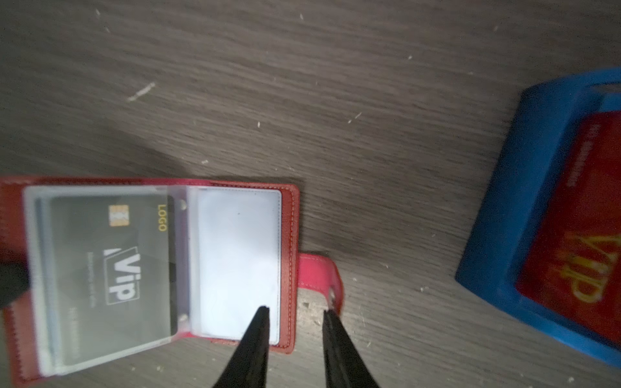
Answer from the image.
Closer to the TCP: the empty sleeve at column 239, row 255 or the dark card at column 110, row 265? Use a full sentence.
Measured against the empty sleeve at column 239, row 255 and the dark card at column 110, row 265, the gripper tips sit closer to the empty sleeve.
